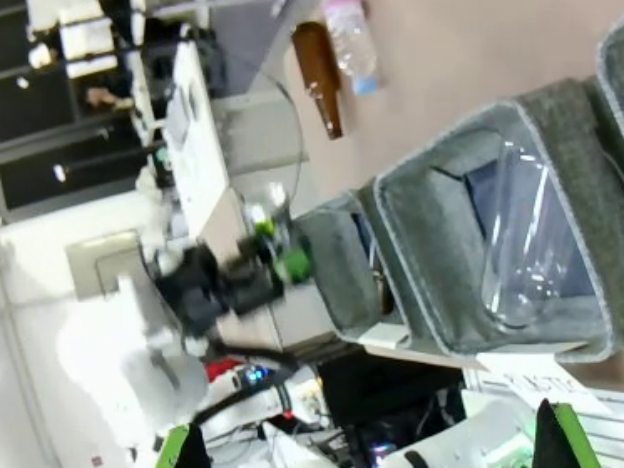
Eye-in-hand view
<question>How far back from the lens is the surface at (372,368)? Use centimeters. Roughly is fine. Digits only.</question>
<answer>205</answer>
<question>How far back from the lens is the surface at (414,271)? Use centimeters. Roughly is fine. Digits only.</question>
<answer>68</answer>
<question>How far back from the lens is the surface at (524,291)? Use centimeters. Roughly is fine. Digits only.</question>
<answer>64</answer>
